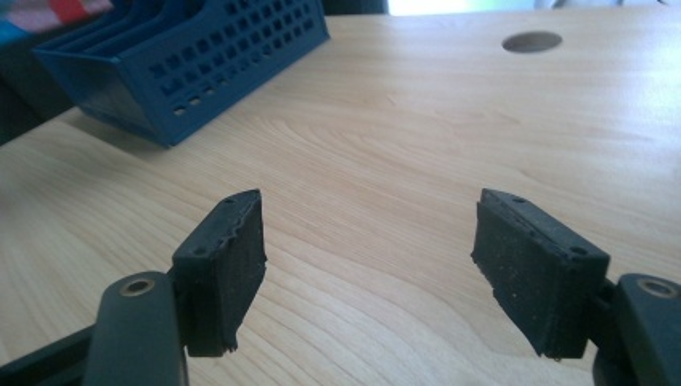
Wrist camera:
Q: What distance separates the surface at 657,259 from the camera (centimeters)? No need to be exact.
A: approx. 15 centimeters
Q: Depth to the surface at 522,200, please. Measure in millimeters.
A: approx. 90 millimeters
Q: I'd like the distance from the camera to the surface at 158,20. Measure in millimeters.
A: approx. 372 millimeters
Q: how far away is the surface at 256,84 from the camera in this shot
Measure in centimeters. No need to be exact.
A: approx. 39 centimeters
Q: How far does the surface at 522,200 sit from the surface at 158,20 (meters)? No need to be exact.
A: approx. 0.42 meters
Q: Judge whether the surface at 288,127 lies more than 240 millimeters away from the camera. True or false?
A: true
